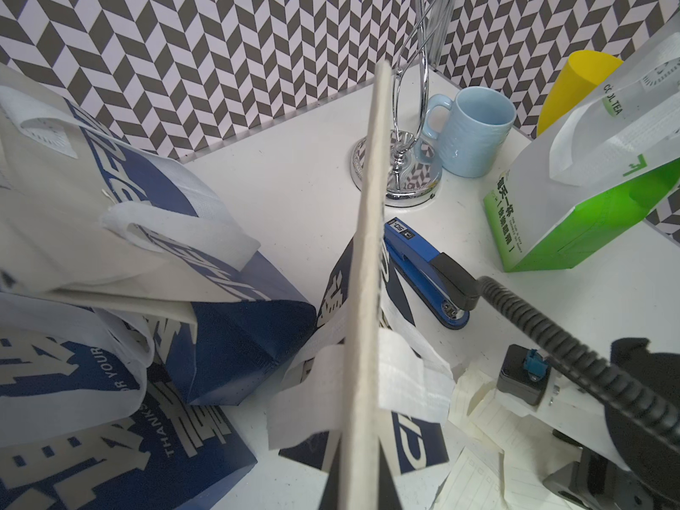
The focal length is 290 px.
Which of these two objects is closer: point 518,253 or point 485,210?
point 518,253

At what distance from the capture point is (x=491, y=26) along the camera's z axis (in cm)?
57.1

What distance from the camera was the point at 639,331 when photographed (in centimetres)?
35.9

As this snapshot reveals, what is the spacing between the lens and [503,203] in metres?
0.40

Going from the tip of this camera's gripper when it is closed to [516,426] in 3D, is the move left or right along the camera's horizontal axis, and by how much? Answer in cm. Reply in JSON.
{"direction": "right", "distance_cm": 18.4}

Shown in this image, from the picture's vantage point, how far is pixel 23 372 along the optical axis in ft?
0.52

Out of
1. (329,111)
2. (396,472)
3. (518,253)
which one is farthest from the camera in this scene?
(329,111)

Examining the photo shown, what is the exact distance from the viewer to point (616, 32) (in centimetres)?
43.7

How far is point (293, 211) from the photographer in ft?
1.42

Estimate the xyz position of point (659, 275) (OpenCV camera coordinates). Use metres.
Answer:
(0.471, 0.027, 0.409)

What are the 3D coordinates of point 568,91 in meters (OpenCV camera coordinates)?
(0.273, -0.183, 0.349)

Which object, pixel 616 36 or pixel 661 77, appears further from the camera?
pixel 616 36

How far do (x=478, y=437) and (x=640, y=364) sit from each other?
20.3 cm

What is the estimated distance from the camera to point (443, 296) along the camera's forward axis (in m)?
0.34

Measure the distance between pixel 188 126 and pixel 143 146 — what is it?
7.1cm

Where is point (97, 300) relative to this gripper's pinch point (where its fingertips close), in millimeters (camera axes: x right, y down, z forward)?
(-80, -42, 1)

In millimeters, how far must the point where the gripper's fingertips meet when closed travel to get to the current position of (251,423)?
234

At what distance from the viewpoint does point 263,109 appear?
1.686 feet

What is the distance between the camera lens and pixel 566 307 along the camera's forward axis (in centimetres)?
37.2

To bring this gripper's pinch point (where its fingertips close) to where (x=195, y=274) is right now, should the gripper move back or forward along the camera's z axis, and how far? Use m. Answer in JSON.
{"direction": "forward", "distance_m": 0.048}

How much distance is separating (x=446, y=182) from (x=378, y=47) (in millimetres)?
300

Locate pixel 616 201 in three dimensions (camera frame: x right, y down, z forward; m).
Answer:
(0.277, -0.050, 0.284)

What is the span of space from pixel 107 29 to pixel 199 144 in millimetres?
160

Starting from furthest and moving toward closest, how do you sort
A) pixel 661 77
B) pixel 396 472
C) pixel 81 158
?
pixel 661 77 → pixel 81 158 → pixel 396 472

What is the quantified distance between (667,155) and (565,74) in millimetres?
176

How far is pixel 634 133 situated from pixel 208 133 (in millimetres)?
524
